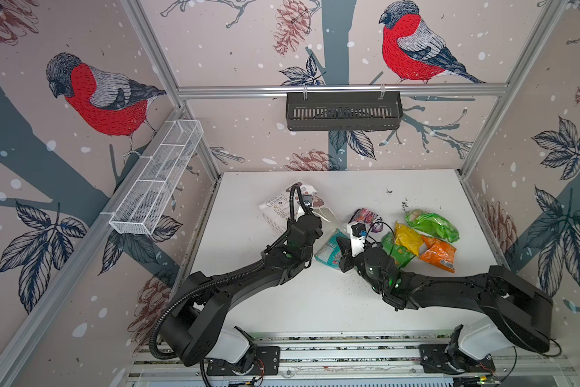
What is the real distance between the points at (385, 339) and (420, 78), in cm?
89.1
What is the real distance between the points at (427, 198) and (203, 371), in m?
0.999
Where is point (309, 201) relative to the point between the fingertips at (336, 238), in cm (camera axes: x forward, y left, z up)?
-8.1, 8.1, 11.6
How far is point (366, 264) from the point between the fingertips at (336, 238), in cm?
20.3
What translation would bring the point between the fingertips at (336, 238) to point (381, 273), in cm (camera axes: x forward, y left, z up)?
-18.9, -9.9, -5.3
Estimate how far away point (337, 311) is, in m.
0.851
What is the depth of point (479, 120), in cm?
106.6
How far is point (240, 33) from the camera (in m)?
0.824
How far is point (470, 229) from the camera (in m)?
1.036
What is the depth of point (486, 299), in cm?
45.5
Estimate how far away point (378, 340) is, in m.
0.805
